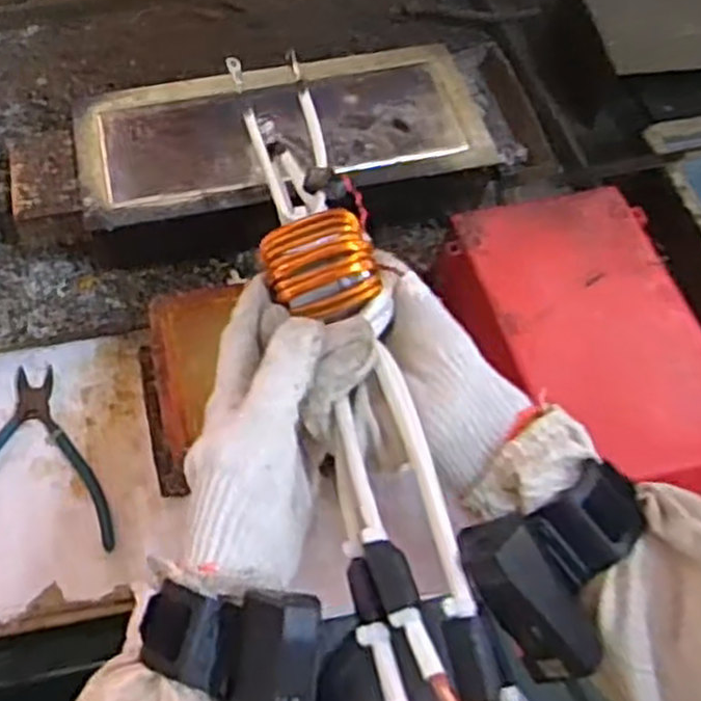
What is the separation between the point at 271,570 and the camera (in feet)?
1.359

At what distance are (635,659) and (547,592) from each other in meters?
0.049

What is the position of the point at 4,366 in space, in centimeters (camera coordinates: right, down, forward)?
(-27.8, 1.2, 65.1)

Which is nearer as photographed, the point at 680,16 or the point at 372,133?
the point at 372,133

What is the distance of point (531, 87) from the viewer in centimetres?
84.1

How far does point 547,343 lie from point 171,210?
0.291 meters

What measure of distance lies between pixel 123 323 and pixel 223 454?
0.300m

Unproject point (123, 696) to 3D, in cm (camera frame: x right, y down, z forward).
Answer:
(-10.0, 14.5, 38.4)

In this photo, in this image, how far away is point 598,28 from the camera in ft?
2.660

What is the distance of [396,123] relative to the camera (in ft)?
2.281

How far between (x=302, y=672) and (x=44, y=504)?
1.061 feet

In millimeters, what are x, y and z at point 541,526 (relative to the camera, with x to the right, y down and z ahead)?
(84, 75, 418)

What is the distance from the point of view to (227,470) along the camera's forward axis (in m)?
0.410

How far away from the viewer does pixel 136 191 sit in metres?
0.645

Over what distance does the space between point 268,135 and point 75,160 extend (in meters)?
0.168

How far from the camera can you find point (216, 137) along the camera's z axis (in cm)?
66.5

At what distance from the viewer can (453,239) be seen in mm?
625

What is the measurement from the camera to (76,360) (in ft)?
2.174

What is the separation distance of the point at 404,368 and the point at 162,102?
0.362 meters
